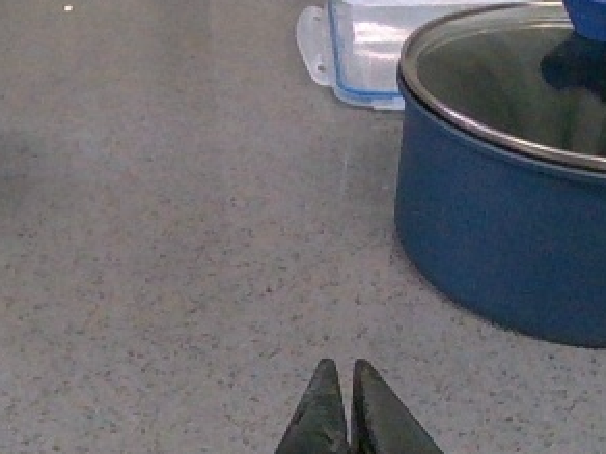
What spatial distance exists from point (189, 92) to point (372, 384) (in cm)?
47.0

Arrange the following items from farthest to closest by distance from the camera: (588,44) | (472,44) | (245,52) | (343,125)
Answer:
(245,52), (343,125), (472,44), (588,44)

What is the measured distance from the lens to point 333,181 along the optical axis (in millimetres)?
451

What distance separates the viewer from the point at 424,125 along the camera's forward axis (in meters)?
0.341

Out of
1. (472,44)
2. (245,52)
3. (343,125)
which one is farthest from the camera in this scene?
(245,52)

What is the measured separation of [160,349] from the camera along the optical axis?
33.4 centimetres

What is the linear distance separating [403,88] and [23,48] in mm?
366

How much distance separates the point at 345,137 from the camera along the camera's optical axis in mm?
494

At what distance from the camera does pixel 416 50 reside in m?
0.372

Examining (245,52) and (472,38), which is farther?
(245,52)

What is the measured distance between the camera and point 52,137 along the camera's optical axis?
19.06 inches

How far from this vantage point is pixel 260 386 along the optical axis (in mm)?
318

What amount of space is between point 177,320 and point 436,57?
161 mm

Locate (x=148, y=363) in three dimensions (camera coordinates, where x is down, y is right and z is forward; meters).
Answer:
(0.054, -0.061, 0.326)

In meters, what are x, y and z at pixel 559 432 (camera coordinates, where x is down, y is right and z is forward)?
(0.074, 0.092, 0.305)

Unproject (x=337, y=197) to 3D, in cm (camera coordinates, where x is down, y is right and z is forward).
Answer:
(-1.6, 1.7, 43.6)

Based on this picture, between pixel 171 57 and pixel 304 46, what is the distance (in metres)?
0.097

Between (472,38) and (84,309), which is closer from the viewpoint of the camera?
(84,309)

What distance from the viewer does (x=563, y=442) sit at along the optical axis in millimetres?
301

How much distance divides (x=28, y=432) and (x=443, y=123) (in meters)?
0.193

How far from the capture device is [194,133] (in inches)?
19.46

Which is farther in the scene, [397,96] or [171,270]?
[397,96]

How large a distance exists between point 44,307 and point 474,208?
185mm
